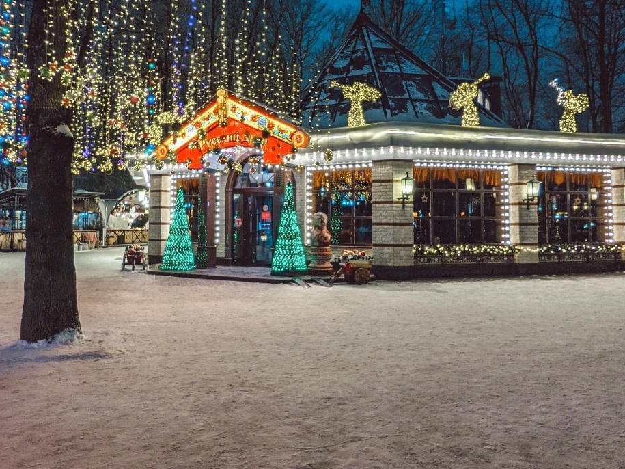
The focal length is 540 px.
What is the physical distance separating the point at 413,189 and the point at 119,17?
968 centimetres

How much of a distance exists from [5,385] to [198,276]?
10.1 metres

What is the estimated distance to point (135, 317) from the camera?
9.07 metres

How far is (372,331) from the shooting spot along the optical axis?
8.19 metres

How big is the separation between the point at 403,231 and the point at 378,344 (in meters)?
7.79

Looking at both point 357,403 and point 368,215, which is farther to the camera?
point 368,215

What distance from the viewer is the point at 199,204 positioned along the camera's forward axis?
671 inches

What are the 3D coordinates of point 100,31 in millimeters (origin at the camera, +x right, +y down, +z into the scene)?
(-6434, -6152, 15805)

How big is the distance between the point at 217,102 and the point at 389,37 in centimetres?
1003

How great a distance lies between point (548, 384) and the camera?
5.60 meters

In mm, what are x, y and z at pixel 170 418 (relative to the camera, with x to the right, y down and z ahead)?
(-1180, 1506, 4564)

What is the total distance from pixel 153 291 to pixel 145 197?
2611 centimetres

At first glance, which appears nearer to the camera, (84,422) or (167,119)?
(84,422)

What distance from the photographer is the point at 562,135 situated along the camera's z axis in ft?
54.1

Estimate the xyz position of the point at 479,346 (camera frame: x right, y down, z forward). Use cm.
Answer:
(215, 142, 723)

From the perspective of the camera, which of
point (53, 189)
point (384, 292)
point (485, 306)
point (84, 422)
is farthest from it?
point (384, 292)

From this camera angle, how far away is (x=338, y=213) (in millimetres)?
15990

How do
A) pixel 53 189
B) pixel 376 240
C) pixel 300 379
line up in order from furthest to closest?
pixel 376 240
pixel 53 189
pixel 300 379

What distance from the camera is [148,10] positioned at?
1604 centimetres

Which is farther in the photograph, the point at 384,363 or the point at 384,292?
the point at 384,292

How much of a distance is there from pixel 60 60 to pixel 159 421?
16.7 feet

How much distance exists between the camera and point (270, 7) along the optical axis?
26799 mm

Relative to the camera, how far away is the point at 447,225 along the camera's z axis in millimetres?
15836
